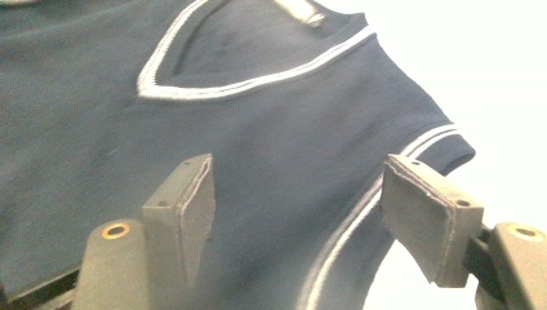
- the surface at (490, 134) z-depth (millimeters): 198
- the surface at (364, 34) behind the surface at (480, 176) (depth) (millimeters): 78
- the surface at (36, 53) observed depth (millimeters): 233
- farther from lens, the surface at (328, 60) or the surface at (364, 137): surface at (328, 60)
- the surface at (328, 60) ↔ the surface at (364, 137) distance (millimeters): 83
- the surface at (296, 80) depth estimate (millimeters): 224
